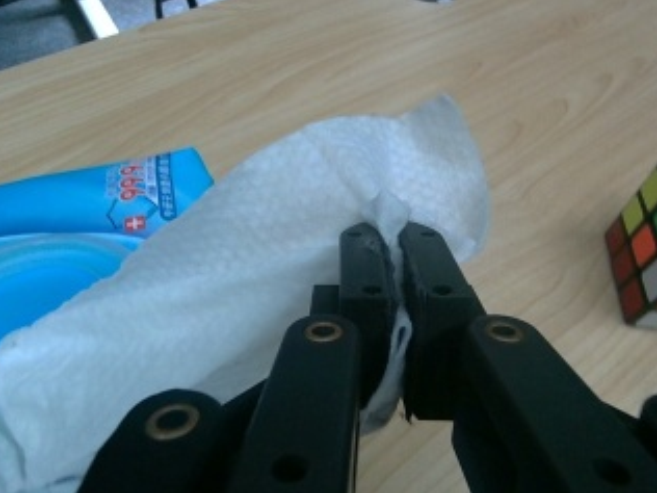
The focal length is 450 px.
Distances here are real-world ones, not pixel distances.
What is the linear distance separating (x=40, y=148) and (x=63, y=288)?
0.18 m

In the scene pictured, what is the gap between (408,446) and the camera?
0.18 m

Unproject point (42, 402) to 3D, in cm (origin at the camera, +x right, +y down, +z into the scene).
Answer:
(-7.1, 3.9, 11.3)

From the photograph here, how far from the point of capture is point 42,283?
0.504 ft

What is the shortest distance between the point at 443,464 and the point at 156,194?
0.510 feet

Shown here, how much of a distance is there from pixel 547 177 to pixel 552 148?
26 millimetres

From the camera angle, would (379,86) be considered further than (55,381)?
Yes

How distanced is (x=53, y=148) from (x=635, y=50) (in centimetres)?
41.6

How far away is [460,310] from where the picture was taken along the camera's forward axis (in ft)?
0.25

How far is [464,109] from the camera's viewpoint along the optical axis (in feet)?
0.97

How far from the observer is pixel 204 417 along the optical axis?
0.06 meters

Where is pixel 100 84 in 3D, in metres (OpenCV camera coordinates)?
(-0.160, -0.114, 0.320)

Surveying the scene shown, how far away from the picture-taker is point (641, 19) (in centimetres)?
35.3

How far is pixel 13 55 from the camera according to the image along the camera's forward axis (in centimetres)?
129.3

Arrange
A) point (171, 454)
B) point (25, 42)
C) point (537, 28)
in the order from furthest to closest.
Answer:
point (25, 42) > point (537, 28) > point (171, 454)

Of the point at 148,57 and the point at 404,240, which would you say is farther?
the point at 148,57

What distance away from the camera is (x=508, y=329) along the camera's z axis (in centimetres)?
7.1
